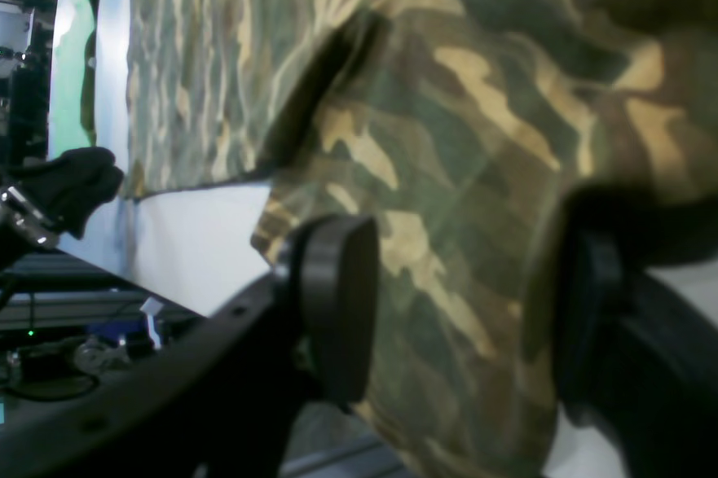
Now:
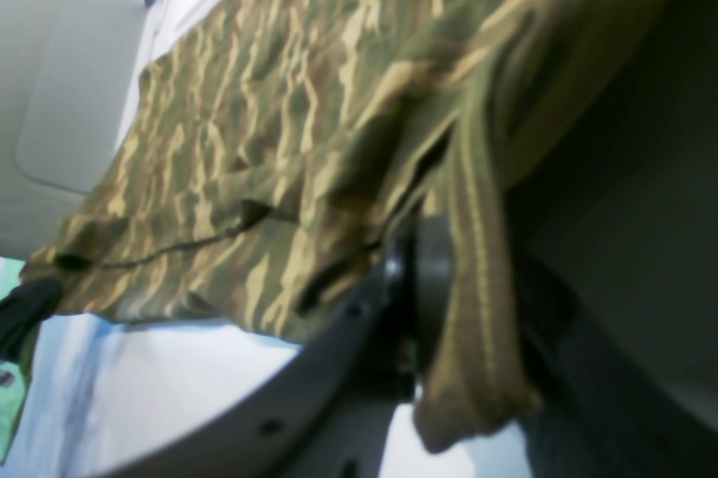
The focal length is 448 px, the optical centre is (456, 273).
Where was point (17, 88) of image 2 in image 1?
out of view
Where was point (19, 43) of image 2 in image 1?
out of view
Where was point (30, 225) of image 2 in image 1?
out of view
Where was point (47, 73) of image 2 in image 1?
out of view
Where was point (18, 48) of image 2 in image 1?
out of view
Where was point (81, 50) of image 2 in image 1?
out of view
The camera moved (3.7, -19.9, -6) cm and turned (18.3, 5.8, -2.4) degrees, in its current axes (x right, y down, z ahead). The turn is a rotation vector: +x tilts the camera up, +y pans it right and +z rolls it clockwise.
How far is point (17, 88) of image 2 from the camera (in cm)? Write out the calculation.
In image 1: out of view, so can't triangulate
Depth: about 57.5 cm
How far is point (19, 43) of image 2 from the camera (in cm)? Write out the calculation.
In image 1: out of view, so can't triangulate
Depth: about 58.1 cm
